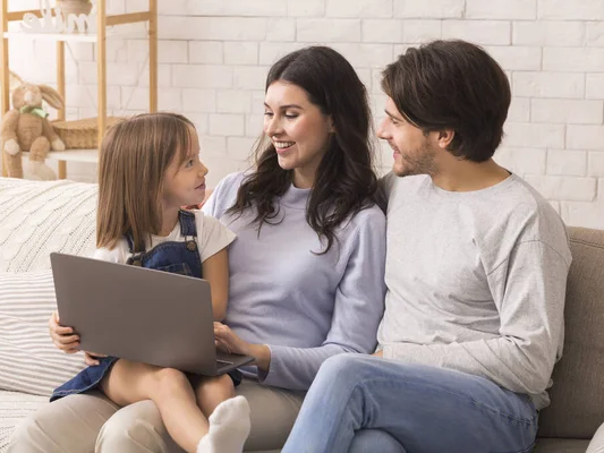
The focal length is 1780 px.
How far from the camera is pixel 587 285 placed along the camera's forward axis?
11.1ft

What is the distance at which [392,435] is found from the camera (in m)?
3.06

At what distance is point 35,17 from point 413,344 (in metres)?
3.49

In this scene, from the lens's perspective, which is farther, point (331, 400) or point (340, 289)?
point (340, 289)

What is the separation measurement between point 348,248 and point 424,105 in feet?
1.24

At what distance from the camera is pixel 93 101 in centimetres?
703

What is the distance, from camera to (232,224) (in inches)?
147

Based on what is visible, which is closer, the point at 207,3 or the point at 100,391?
the point at 100,391

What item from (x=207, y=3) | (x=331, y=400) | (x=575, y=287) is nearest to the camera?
(x=331, y=400)

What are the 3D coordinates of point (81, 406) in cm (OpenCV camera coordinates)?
(-40, 33, 324)

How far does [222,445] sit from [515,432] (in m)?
0.59

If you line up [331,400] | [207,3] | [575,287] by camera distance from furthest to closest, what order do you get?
[207,3]
[575,287]
[331,400]

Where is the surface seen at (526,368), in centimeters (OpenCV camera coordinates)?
(39, 25, 307)

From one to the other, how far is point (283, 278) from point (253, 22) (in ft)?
10.3

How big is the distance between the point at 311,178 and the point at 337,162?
3.0 inches

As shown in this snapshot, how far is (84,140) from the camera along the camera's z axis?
6570 millimetres

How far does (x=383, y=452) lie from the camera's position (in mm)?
2959

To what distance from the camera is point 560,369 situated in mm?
3385

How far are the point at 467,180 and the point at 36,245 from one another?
118 centimetres

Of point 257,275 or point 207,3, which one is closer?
point 257,275

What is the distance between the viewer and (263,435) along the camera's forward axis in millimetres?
3277

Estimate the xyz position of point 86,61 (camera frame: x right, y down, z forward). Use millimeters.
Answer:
(-845, -647, 6980)

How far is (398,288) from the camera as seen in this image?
342cm
